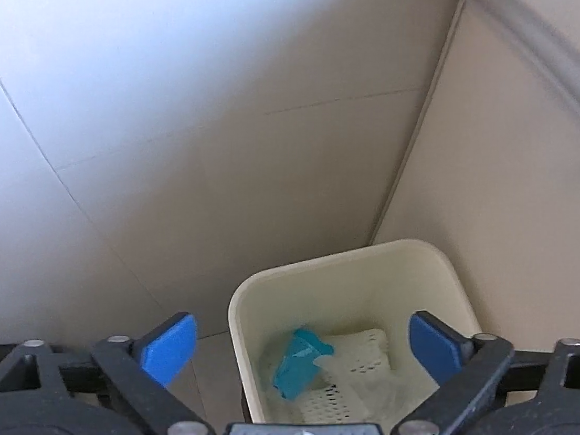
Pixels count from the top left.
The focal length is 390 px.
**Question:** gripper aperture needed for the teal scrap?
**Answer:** 4.8 centimetres

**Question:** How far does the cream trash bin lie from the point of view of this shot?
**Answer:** 39.9 centimetres

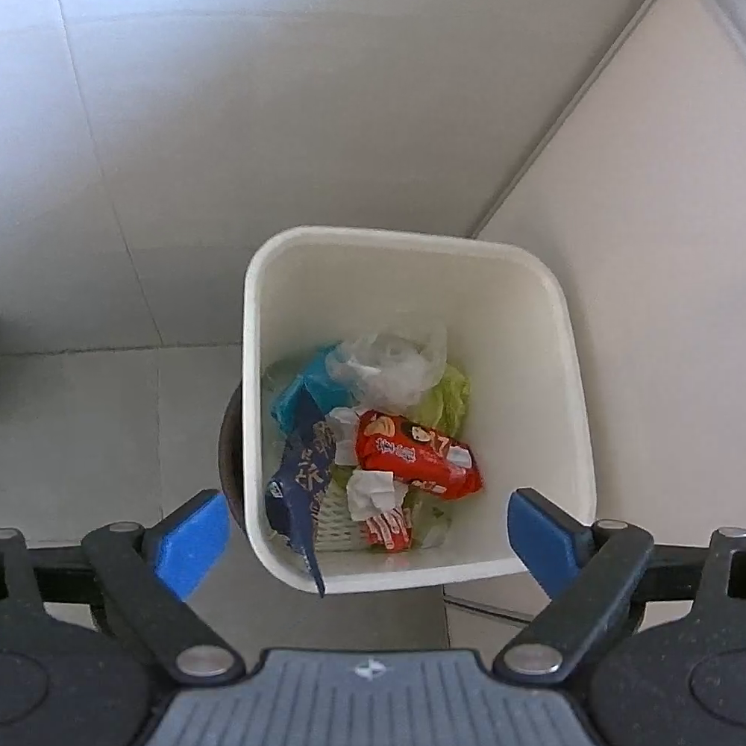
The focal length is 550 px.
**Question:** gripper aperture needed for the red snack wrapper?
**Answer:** 4.7 centimetres

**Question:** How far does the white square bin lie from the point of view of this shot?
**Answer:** 35.4 centimetres

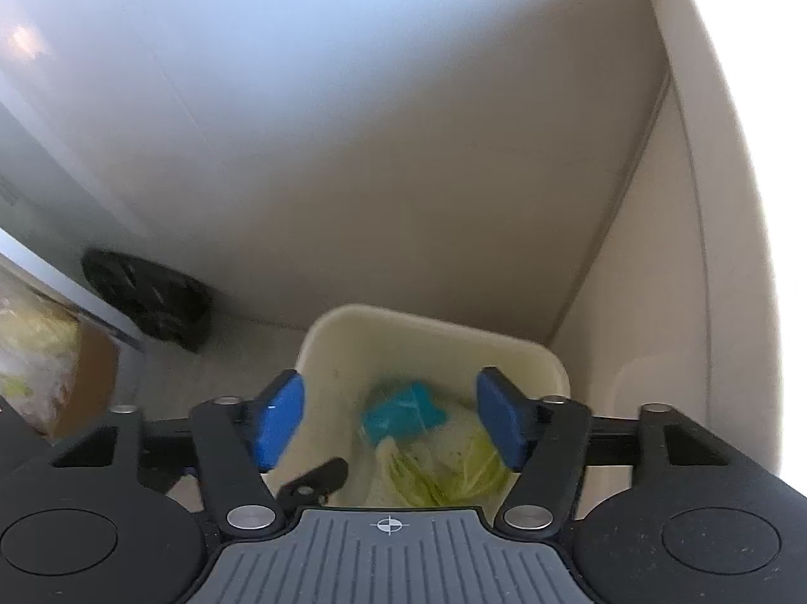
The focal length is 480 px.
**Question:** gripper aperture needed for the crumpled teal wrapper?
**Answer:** 5.4 centimetres

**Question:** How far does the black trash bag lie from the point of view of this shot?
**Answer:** 81.1 centimetres

